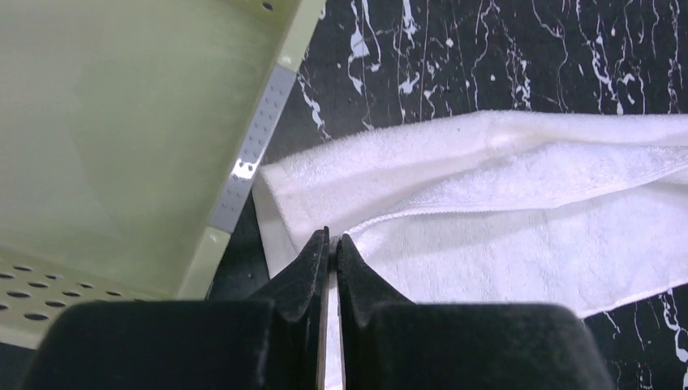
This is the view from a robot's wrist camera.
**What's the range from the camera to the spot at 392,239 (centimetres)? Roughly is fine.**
26cm.

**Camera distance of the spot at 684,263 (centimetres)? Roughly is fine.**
36cm.

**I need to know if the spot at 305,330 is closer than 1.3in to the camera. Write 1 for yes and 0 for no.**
0

